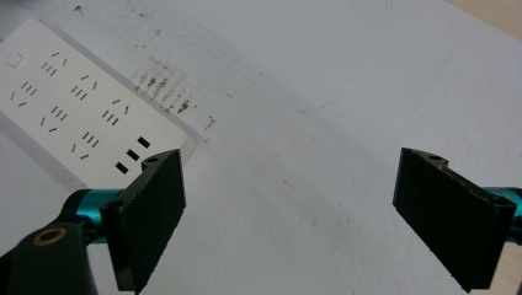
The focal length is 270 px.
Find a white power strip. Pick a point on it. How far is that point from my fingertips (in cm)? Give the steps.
Where the fingertips would meet: pixel (281, 162), depth ≈ 11.2 cm
White power strip: pixel (91, 122), depth ≈ 23.7 cm
Ahead = object depth − fingertip depth = 23.7 − 11.2 = 12.5 cm
Right of the fingertips ≈ -16.0 cm
Down from the fingertips ≈ -2.9 cm
Distance = √(ahead² + right² + down²) = √(12.5² + (-16.0)² + (-2.9)²) = 20.5 cm
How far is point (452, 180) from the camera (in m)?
0.075
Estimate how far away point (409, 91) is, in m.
0.263
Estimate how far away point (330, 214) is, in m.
0.237
